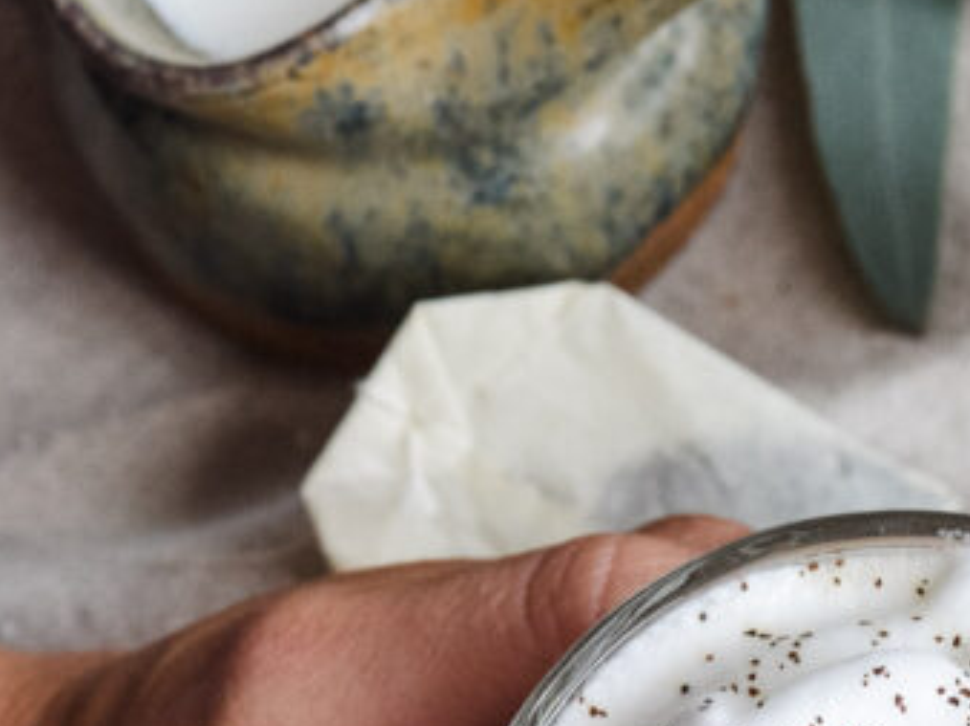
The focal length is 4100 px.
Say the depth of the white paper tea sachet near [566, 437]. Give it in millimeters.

509 millimetres from the camera.

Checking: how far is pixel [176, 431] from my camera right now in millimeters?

533 millimetres or so.

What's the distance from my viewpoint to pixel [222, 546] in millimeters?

Depth: 527 millimetres.

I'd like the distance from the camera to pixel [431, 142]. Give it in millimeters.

Maybe 474 millimetres.

